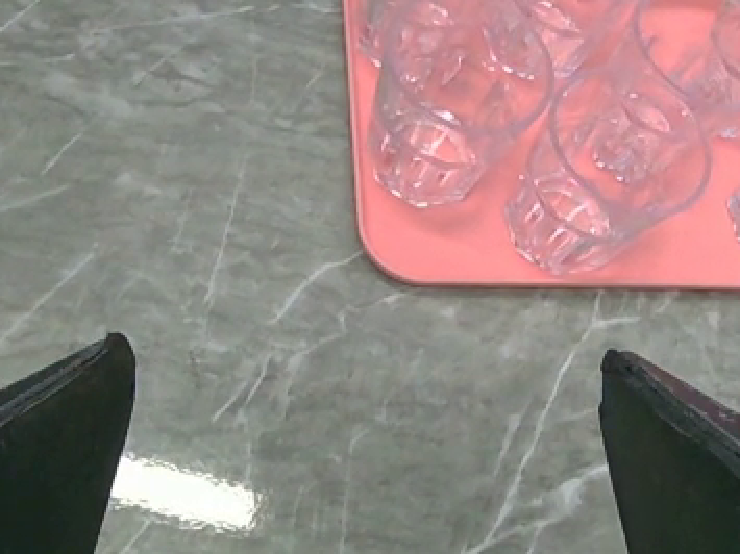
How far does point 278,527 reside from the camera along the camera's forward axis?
371 mm

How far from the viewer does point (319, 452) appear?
1.273 ft

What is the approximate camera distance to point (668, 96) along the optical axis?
518mm

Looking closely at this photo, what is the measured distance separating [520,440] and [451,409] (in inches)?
1.51

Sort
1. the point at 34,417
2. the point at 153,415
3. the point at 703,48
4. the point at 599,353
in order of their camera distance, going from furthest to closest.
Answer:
the point at 703,48 → the point at 599,353 → the point at 153,415 → the point at 34,417

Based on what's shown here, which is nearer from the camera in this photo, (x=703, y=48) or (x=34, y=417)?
(x=34, y=417)

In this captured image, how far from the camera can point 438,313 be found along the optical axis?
0.429 m

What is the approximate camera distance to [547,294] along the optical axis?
1.463ft

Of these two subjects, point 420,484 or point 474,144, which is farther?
point 474,144

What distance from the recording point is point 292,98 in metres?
0.463

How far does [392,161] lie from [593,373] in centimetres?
15.9

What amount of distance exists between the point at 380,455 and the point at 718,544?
0.306 m

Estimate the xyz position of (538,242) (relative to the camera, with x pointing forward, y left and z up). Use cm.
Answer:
(45.5, -9.5, 1.9)

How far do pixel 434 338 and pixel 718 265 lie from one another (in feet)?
0.601

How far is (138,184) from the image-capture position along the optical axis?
42.3cm

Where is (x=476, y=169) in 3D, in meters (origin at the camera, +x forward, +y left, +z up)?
(0.466, -0.061, 0.062)

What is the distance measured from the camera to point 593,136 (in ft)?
1.620

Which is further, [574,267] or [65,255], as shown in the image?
[574,267]

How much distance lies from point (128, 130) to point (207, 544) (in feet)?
0.709

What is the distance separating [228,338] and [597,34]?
1.030 ft

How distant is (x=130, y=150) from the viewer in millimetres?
430

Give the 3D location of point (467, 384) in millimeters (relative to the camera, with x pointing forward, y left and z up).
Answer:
(416, -50, -55)

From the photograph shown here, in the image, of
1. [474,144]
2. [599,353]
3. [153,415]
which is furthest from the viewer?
[474,144]
